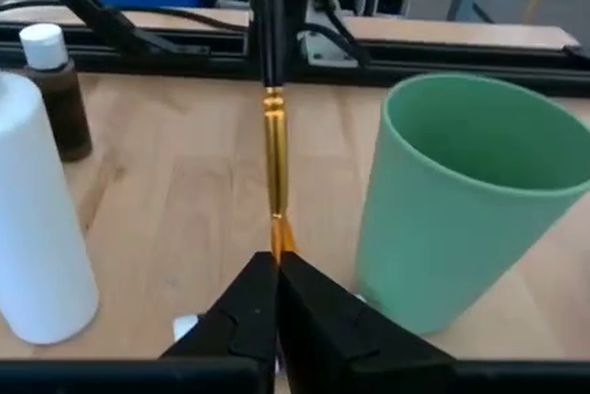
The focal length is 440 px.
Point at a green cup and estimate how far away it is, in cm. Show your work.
Position in the image: (489, 158)
Edges: (357, 269), (538, 94)
Apparent span = √((538 - 357)² + (269 - 94)²) = 252 px
True span ≈ 11.8 cm
Distance from the camera = focal length × true span / apparent span = 440 × 11.8 / 252 = 20.6 cm
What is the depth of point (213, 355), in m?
0.059
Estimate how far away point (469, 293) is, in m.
0.204
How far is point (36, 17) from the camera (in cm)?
51.8
